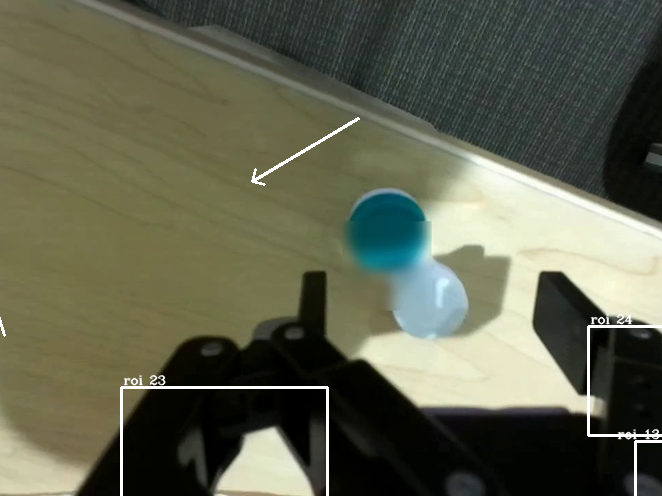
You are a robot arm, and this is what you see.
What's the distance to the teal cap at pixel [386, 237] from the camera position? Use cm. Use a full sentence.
Along the camera's viewing axis, the teal cap at pixel [386, 237] is 18.5 cm out.
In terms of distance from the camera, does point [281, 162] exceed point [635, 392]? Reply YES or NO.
YES
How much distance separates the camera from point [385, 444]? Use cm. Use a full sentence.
Point [385, 444] lies at roughly 7.8 cm from the camera.
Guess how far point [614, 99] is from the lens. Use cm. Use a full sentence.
From the viewpoint of this photo, point [614, 99] is 89.8 cm away.
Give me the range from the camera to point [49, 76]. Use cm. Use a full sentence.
The distance from the camera to point [49, 76] comes out to 17.8 cm.
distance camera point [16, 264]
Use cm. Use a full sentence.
Seen from the camera, point [16, 264] lies at a depth of 20.9 cm.
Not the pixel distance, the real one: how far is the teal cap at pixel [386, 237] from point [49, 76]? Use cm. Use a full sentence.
Measured in 3D, the distance from the teal cap at pixel [386, 237] to point [49, 76] is 13.1 cm.
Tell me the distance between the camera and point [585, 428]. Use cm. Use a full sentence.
The range from the camera to point [585, 428] is 9.2 cm.
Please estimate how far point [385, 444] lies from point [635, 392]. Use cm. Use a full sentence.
As the crow flies, point [385, 444] to point [635, 392] is 4.9 cm.
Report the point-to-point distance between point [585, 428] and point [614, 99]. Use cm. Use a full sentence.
The straight-line distance between point [585, 428] and point [614, 99] is 97.6 cm.
